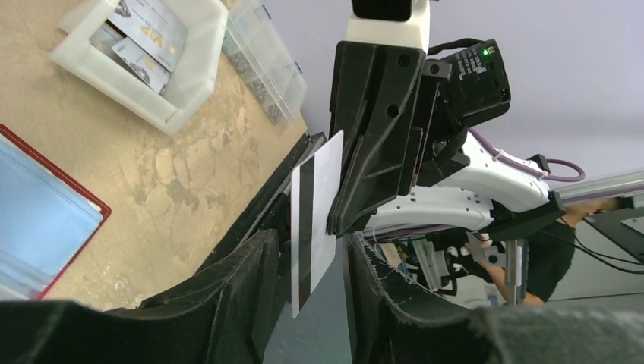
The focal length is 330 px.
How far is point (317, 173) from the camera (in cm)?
14.8
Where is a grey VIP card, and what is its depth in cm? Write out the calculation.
Position in the image: (146, 68)
Endpoints: (117, 43), (165, 84)
Size in pixels = sqrt((165 - 117)^2 + (84 - 43)^2) = 63 px
Physical size ≈ 6.1 cm
Depth = focal length * physical size / size in pixels = 330 * 6.1 / 63 = 32.0 cm
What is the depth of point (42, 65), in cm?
27.7
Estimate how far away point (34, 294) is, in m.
0.233
